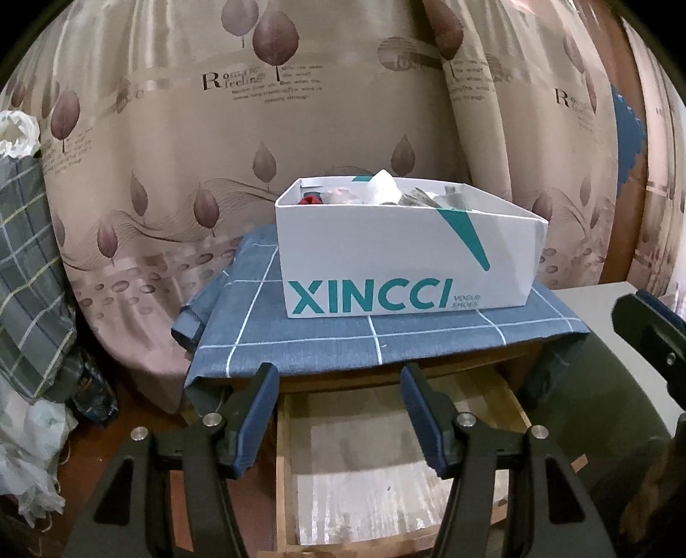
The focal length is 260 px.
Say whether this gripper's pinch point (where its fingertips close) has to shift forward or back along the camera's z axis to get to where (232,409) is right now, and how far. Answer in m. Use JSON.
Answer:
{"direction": "back", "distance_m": 0.050}

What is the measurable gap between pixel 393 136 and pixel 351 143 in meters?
0.09

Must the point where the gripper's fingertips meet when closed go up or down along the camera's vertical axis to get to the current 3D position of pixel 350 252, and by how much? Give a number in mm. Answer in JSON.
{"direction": "up", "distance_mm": 73}

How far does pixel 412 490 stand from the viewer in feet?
0.94

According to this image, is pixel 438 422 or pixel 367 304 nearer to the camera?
pixel 438 422

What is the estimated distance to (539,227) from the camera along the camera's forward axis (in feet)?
0.72

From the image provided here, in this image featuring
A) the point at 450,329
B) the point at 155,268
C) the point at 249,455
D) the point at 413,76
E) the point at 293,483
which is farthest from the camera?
the point at 155,268

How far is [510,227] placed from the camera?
217mm

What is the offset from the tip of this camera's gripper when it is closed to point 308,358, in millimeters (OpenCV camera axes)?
(-24, 17, 82)

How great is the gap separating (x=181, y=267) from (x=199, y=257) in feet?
0.15

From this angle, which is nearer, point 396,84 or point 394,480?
point 394,480

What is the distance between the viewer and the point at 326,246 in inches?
8.93

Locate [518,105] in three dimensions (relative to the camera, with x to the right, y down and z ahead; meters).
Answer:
(0.374, -0.393, 0.337)

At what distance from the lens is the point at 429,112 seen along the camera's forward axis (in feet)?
1.35

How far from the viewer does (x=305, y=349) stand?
220 millimetres

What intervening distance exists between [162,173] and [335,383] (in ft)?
1.66

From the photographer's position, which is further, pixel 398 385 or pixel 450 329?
pixel 398 385

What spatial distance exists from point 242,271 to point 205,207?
0.26 metres

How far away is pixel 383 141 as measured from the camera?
1.528 feet

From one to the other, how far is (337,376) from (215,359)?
0.369ft

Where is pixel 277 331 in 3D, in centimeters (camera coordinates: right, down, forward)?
(-5.8, 3.4, 24.6)

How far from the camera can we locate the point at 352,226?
216 mm

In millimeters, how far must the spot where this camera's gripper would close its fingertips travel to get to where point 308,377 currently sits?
122

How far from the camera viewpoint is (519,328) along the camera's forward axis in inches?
9.15

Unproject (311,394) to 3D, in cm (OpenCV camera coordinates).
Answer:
(-4.7, 17.4, 44.0)

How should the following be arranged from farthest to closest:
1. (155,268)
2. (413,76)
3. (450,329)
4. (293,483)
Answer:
(155,268) → (413,76) → (293,483) → (450,329)

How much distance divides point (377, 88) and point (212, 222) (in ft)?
1.46
